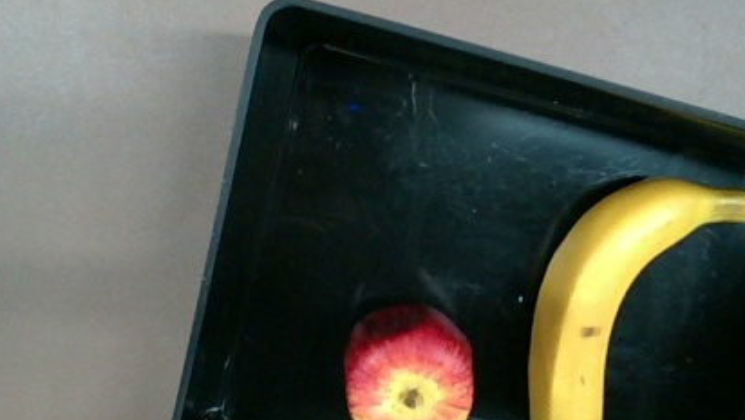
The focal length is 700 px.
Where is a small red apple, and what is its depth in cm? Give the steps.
Location: (405, 359)
Edges: (345, 382), (471, 373)
Apparent span = √((471 − 345)² + (382 − 373)²) = 126 px
Actual span ≈ 6.1 cm
Depth = focal length × actual span / apparent span = 700 × 6.1 / 126 = 33.9 cm
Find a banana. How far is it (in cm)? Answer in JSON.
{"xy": [646, 216], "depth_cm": 34.9}
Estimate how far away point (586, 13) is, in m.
0.367
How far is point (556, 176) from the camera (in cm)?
38.3
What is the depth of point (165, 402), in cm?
40.6
